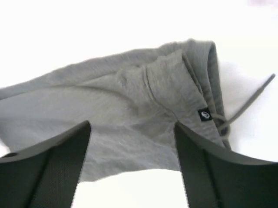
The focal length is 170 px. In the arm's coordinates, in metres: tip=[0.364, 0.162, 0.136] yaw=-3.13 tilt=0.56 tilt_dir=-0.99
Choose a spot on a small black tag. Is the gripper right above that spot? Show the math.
Small black tag: pixel (204, 114)
Spot straight below the gripper: (157, 91)
Error right in the image ≈ 0.064 m
Error up in the image ≈ -0.019 m
Image right, in the arm's axes = (cos(yaw), sin(yaw)) = (cos(-3.13), sin(-3.13)) = (-1.000, -0.012)
Image up, in the arm's axes = (-sin(yaw), cos(yaw)) = (0.012, -1.000)
Move = error right × image right + error up × image up = 0.064 × (-1.000, -0.012) + (-0.019) × (0.012, -1.000) = (-0.064, 0.018) m
New position = tip + move = (0.364, 0.162) + (-0.064, 0.018) = (0.300, 0.180) m
Distance to move = √((-0.064)² + 0.018²) = 0.066 m
Lined up (within 0.02 m)? 0.066 ≥ 0.02, so no
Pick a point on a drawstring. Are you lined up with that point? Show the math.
Drawstring: pixel (256, 95)
Spot straight below the gripper: (157, 91)
Error right in the image ≈ 0.128 m
Error up in the image ≈ -0.001 m
Image right, in the arm's axes = (cos(yaw), sin(yaw)) = (cos(-3.13), sin(-3.13)) = (-1.000, -0.012)
Image up, in the arm's axes = (-sin(yaw), cos(yaw)) = (0.012, -1.000)
Move = error right × image right + error up × image up = 0.128 × (-1.000, -0.012) + (-0.001) × (0.012, -1.000) = (-0.128, -0.001) m
New position = tip + move = (0.364, 0.162) + (-0.128, -0.001) = (0.236, 0.161) m
Distance to move = √((-0.128)² + (-0.001)²) = 0.128 m
Lined up (within 0.02 m)? 0.128 ≥ 0.02, so no
